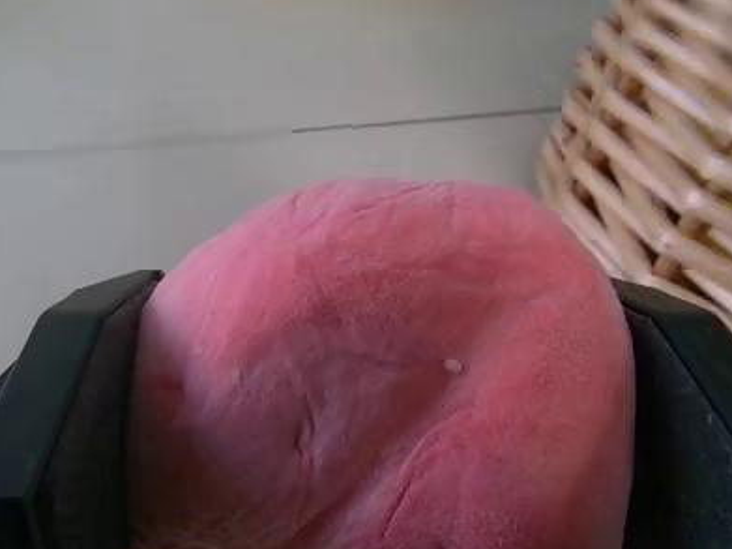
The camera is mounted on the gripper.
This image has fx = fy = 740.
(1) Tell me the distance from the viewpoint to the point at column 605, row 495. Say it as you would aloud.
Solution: seven centimetres
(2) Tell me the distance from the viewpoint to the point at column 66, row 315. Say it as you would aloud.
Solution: eight centimetres
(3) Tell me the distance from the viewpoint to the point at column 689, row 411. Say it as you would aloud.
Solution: seven centimetres
